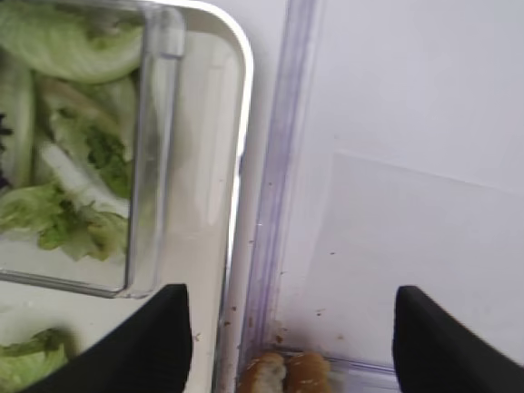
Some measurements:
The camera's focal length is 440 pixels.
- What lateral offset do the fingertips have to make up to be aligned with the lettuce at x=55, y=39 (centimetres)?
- 11 cm left
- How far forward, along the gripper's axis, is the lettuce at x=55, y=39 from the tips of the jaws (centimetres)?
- 13 cm
